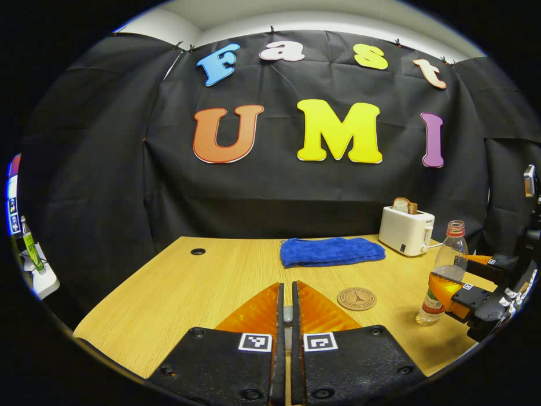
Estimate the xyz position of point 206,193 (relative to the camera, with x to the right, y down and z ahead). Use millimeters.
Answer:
(-254, -42, 698)

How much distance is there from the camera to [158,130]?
2.199 feet

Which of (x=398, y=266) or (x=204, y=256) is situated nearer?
(x=398, y=266)

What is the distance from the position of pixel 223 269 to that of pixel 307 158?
511 mm

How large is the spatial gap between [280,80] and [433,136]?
2.368ft

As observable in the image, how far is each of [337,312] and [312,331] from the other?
2.2cm

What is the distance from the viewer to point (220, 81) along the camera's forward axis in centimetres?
67.8

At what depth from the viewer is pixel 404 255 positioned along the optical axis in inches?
18.37

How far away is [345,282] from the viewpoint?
38.4cm

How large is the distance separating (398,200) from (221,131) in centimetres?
74.7

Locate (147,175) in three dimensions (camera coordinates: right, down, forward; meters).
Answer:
(-0.559, -0.141, 0.693)

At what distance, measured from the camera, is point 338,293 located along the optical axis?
339mm

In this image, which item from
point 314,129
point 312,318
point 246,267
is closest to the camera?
point 312,318

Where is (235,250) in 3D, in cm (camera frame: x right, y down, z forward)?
(-12.1, 18.2, 60.6)

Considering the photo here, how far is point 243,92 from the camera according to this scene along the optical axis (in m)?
0.678

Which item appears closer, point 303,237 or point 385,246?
point 385,246

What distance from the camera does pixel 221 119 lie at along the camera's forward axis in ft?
2.254

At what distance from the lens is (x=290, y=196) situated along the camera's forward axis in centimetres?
67.5

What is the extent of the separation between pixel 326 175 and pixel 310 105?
12.91 inches

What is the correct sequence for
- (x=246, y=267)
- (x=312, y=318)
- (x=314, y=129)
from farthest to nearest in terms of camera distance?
(x=314, y=129) → (x=246, y=267) → (x=312, y=318)

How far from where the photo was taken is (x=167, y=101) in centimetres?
66.3

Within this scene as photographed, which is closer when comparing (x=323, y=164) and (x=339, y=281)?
(x=339, y=281)

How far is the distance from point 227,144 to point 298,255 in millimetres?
533
